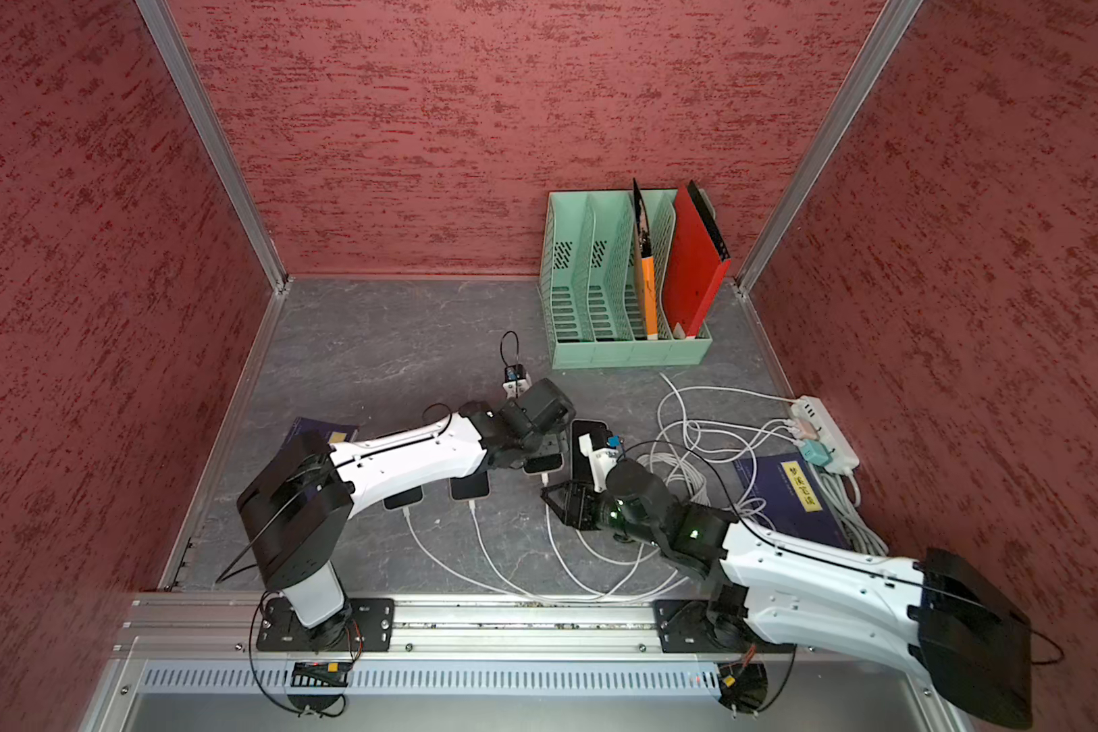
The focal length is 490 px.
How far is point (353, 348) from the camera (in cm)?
109.6
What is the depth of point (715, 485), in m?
0.917
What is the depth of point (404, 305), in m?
1.181
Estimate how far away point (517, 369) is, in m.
0.768
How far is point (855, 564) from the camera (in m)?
0.493
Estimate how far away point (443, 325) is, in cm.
114.2
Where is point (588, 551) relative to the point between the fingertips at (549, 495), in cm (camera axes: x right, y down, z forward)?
6.7, 9.9, 1.4
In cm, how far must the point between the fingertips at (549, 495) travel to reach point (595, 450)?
12.1
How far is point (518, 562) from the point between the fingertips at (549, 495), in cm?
12.7
